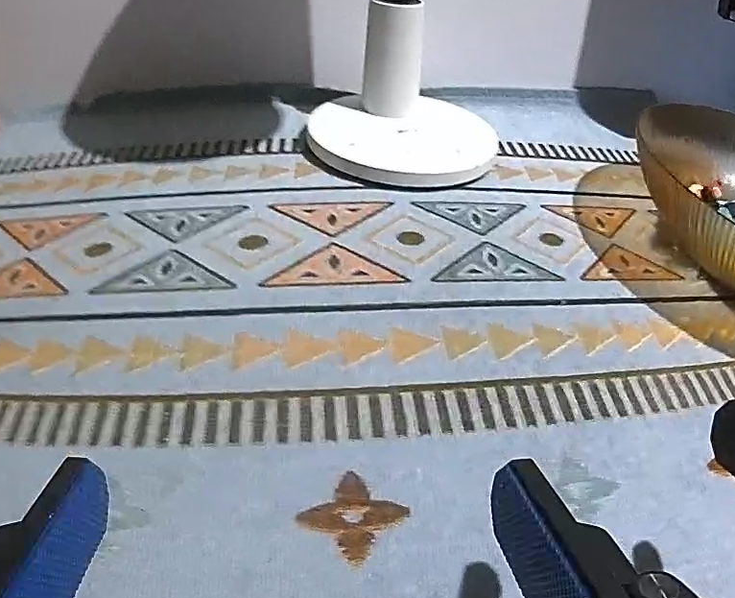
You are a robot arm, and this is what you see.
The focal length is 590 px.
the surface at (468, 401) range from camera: 27.5 centimetres
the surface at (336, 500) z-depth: 22.8 centimetres
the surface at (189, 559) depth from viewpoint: 20.1 centimetres
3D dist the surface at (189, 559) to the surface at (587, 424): 19.0 centimetres
